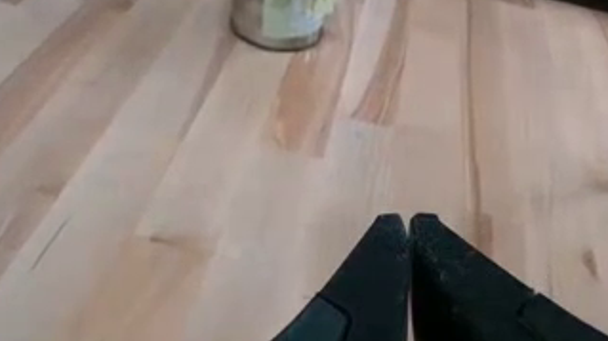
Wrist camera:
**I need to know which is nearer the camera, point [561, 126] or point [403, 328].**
Of point [561, 126] and point [403, 328], the camera is closer to point [403, 328].

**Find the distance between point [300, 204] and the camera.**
By my estimate, point [300, 204] is 369 mm from the camera.

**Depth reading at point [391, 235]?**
Looking through the camera, point [391, 235] is about 97 mm away.

